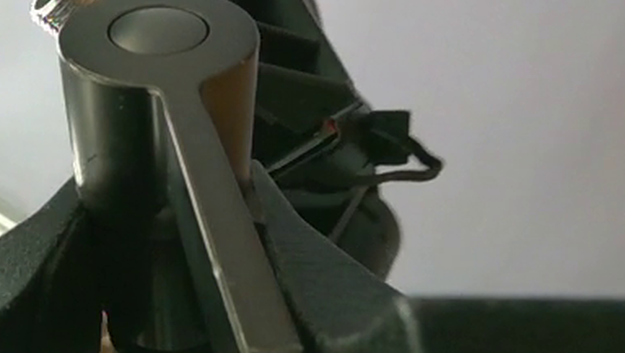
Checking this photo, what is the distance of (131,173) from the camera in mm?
99

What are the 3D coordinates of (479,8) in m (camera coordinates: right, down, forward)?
(0.145, -0.148, 0.629)

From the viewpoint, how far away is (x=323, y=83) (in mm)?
217

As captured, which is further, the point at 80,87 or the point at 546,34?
the point at 546,34

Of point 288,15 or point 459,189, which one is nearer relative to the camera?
point 288,15

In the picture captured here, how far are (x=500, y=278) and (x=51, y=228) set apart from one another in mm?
635

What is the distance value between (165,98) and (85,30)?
2.0 cm

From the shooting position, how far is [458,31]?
2.095 feet

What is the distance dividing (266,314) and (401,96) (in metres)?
0.606

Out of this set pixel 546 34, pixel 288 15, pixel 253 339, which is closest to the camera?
pixel 253 339

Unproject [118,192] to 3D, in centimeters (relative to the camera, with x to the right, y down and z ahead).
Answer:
(-2.9, 0.2, 10.3)

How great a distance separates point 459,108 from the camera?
2.161ft

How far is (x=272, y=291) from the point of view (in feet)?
0.263

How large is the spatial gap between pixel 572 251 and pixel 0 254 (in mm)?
641

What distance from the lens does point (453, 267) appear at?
0.704 metres

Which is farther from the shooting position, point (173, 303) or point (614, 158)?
point (614, 158)

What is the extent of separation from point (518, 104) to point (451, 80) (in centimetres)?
6.0

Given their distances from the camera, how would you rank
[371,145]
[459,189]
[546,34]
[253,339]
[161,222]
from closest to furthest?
[253,339] < [161,222] < [371,145] < [546,34] < [459,189]

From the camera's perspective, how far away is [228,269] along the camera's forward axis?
0.078m

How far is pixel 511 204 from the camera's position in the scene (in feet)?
2.204

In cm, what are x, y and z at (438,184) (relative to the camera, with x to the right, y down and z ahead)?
(11.4, 0.5, 68.4)

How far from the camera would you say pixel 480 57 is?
641 mm

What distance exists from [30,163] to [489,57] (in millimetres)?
516
